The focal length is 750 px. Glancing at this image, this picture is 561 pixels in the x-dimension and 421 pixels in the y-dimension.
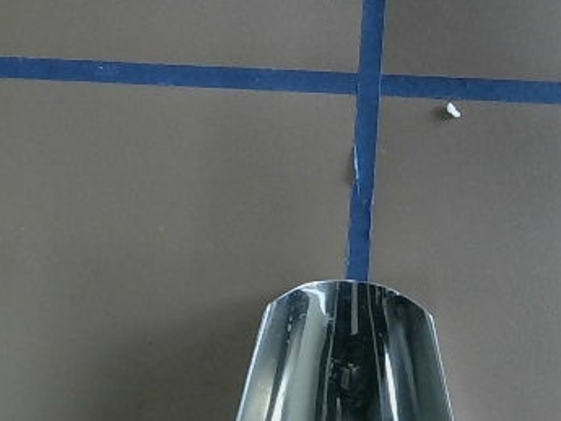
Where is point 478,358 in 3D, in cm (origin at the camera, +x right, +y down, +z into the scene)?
(8.7, 6.5, 32.5)

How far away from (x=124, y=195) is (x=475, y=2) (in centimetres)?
18.2

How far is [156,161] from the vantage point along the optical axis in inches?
13.67

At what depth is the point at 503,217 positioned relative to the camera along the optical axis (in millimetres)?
329

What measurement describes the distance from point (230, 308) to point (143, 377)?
5.0 centimetres

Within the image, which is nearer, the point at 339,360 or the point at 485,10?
the point at 339,360

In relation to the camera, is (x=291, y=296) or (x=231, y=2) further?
(x=231, y=2)

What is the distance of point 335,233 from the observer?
33.6 cm

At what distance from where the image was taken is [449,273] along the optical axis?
32.9 centimetres

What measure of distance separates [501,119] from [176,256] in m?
0.159

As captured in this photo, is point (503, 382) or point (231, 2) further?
point (231, 2)

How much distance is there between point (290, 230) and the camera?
33.8 centimetres

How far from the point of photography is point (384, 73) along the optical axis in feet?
1.115

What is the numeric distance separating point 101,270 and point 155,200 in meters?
0.040

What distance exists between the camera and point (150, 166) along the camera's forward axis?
34.7 cm

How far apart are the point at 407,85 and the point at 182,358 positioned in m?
0.159

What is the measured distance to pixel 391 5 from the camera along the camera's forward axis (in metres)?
0.342

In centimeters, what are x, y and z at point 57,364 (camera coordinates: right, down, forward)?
(-10.0, 7.0, 34.4)

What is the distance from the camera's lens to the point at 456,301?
0.328 m

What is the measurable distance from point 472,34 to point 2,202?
0.228m

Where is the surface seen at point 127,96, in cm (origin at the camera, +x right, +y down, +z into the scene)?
(-7.0, -5.2, 35.1)
